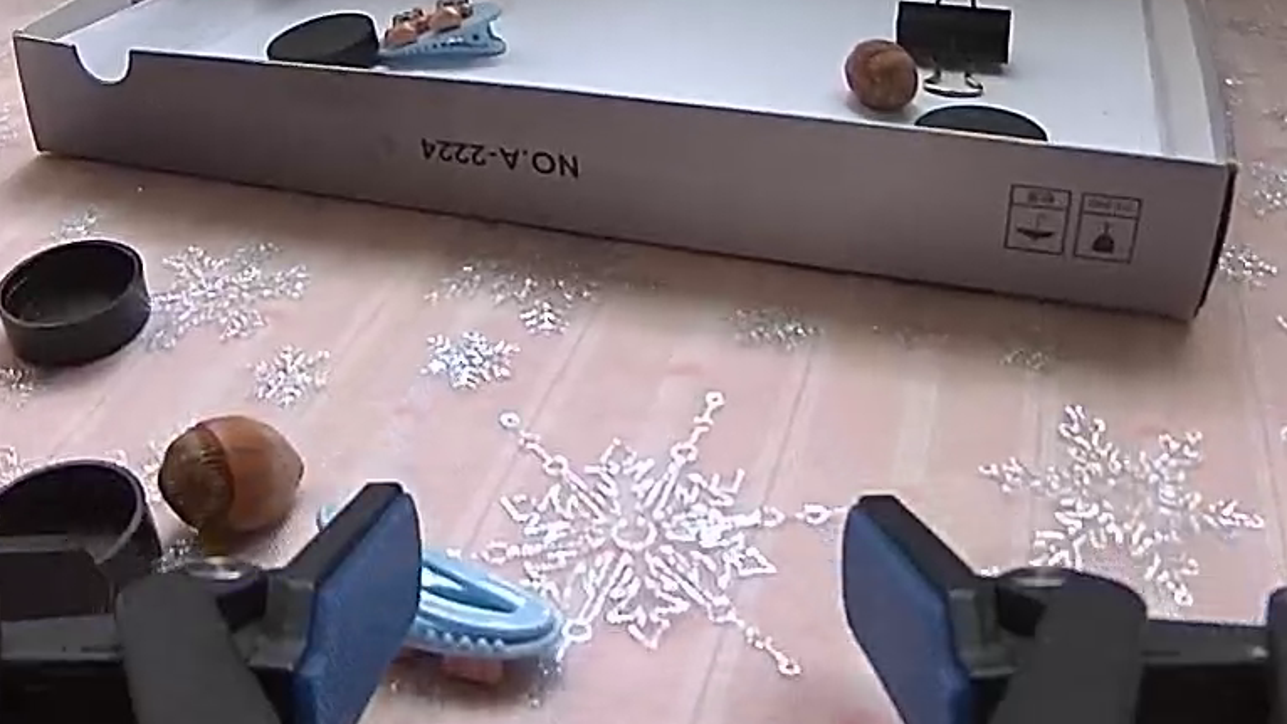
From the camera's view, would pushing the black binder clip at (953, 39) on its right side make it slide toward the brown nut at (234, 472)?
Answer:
yes
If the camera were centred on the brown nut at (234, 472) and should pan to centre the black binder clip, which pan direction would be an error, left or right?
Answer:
left
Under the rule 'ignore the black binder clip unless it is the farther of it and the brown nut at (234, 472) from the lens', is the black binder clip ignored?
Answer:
no
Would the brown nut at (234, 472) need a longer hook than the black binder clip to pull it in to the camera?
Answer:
no
